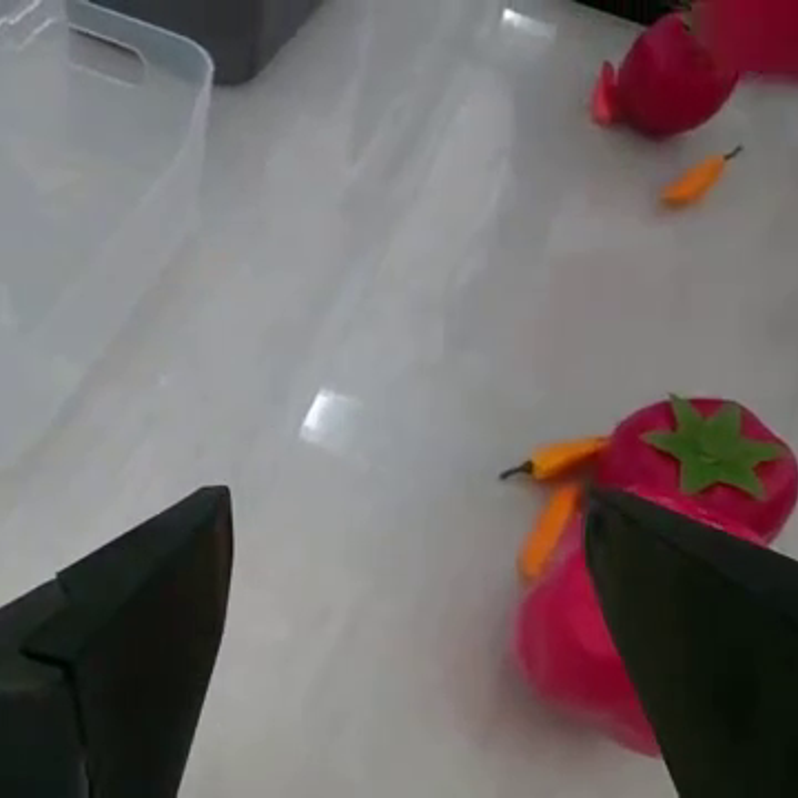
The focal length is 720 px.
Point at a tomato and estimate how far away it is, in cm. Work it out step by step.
Position in the image: (674, 85)
Opposite edges: (633, 48), (703, 121)
Span in the image = sqrt((703 - 633)**2 + (121 - 48)**2) = 101 px
Real span ~ 6.1 cm
Distance = focal length * real span / span in the image = 720 * 6.1 / 101 = 43.5 cm
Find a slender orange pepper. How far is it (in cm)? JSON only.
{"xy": [694, 185], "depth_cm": 41.2}
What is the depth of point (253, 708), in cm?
24.0
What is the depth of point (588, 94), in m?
0.47
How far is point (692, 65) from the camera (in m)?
0.41
